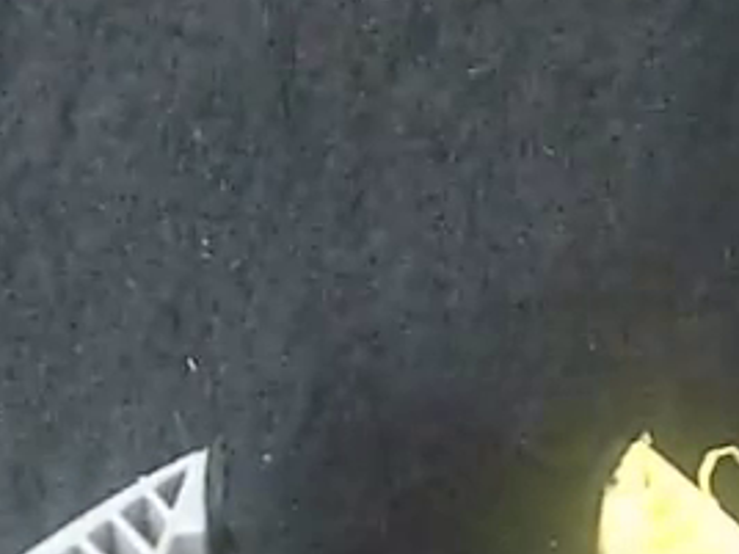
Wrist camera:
Depth estimate for the spot at (657, 538), please. Tell me briefly.
About 4 inches.
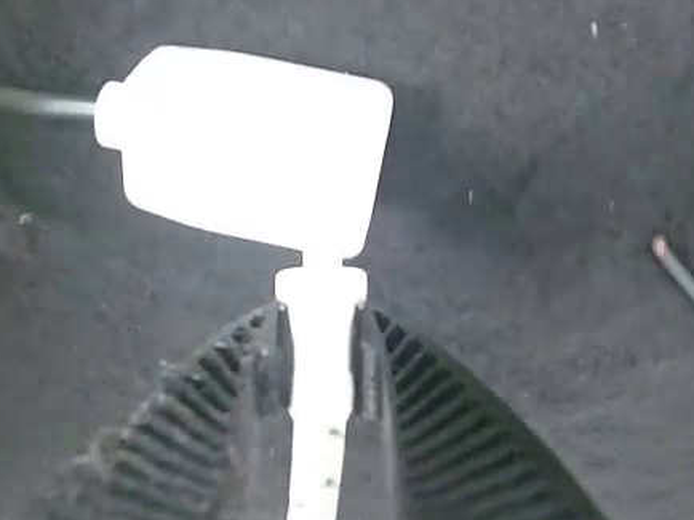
Depth estimate for the white two-prong plug at (317, 404), please. Tell me briefly.
About 5 inches.
